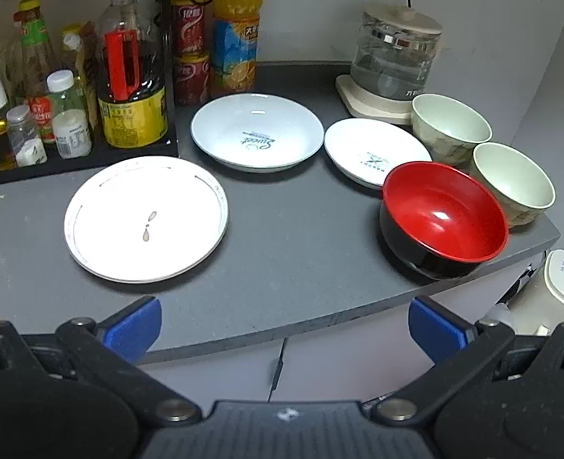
<question>closest to cam between pixel <391, 59> and the grey counter located at <290, 276>? Tell me briefly.</question>
<answer>the grey counter located at <290, 276></answer>
<question>Estimate depth: the flat white plate located at <146, 218>. (in mm) A rough figure will do. Tell me briefly.</question>
<answer>Approximately 450 mm.</answer>
<question>How far does the point located at <237, 22> lie from the point of view of this shot in mm? A rough figure will do. Tell me briefly.</question>
<answer>Approximately 532 mm.</answer>
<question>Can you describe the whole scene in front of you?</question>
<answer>You are looking at a grey kitchen counter with several plates and bowls spread across it. Bottles, jars and packets are grouped at the back left, and an appliance with a clear container stands at the back right. Your black gripper with blue pads is visible along the bottom.</answer>
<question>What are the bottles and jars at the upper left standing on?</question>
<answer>They are standing on a black rack or tray on the counter.</answer>
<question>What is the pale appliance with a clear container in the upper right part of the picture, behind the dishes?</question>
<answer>A blender or food processor</answer>
